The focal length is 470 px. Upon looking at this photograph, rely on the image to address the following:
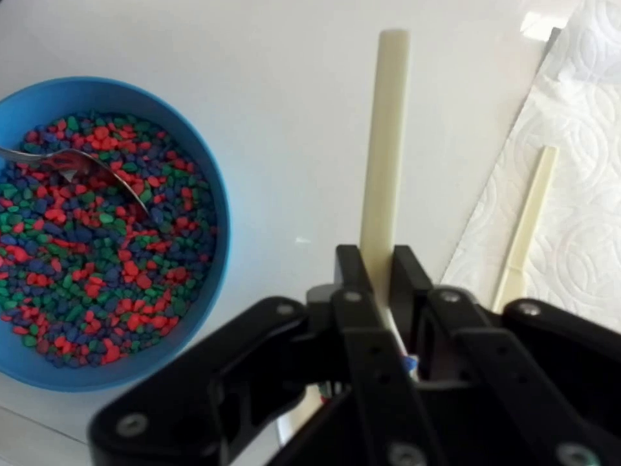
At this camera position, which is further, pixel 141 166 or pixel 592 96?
pixel 592 96

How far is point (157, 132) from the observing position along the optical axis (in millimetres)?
280

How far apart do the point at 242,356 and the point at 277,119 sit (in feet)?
0.81

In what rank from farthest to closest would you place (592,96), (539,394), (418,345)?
(592,96), (418,345), (539,394)

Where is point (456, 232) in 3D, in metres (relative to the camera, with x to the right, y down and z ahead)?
(0.095, 0.000, 0.317)

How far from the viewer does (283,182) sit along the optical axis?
12.69 inches

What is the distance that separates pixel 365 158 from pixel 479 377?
24.1 cm

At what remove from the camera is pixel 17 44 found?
33.3 cm

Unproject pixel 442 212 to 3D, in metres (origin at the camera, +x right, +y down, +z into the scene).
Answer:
(0.087, -0.013, 0.318)

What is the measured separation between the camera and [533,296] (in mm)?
313

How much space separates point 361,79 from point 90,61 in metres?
0.19

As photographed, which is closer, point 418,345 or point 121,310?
point 418,345

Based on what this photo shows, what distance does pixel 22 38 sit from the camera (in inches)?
13.10

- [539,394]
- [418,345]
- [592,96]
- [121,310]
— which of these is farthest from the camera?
[592,96]

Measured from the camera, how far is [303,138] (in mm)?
323

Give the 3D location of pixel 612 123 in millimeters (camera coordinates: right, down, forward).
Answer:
(193, -70, 315)

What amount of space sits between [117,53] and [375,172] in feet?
0.86

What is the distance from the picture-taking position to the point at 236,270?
1.053ft

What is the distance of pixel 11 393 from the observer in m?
0.32

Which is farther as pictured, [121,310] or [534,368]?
[121,310]

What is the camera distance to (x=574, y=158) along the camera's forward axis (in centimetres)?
31.4

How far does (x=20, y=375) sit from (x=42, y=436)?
0.09 meters
